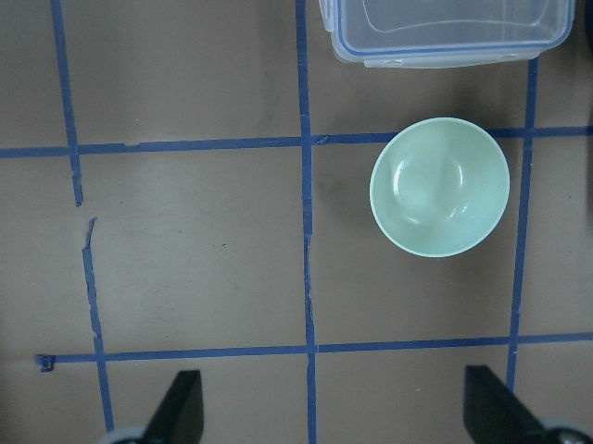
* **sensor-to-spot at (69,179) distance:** 46 cm
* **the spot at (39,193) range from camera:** 46 cm
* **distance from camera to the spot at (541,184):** 47 cm
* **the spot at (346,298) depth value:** 50 cm
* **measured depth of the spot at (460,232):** 45 cm
